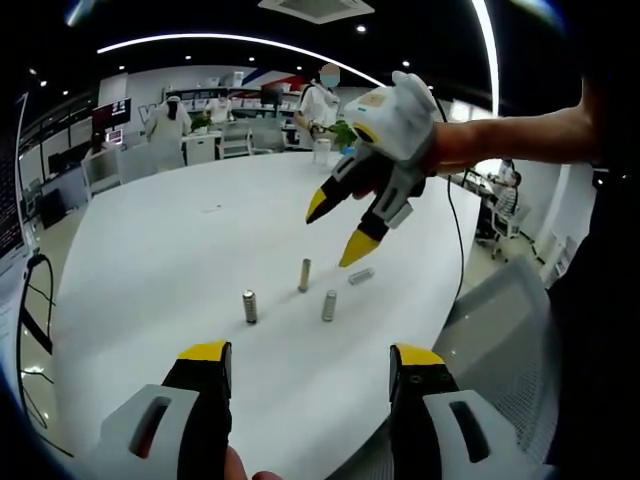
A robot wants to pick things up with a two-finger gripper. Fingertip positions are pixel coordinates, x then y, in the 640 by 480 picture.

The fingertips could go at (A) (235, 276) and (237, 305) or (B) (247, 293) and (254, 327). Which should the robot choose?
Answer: B

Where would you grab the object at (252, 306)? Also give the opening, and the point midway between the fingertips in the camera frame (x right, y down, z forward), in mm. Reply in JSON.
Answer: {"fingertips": [[236, 311], [264, 307]], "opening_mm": 37, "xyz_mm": [-81, 77, 253]}

